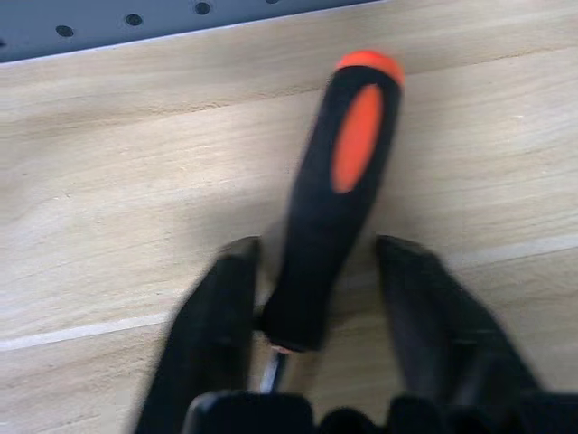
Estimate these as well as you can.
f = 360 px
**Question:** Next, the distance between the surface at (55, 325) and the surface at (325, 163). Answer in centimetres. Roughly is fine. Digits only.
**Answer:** 10

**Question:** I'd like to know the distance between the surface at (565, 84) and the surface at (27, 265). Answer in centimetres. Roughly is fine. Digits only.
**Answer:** 19

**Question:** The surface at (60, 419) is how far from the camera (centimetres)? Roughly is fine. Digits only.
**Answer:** 10

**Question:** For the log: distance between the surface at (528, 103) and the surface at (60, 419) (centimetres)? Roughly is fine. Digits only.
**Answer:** 18

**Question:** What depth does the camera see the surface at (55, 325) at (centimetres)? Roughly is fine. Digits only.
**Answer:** 11

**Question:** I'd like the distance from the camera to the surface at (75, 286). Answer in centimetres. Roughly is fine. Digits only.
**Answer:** 11

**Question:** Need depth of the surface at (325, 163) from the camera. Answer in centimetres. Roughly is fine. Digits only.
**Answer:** 10

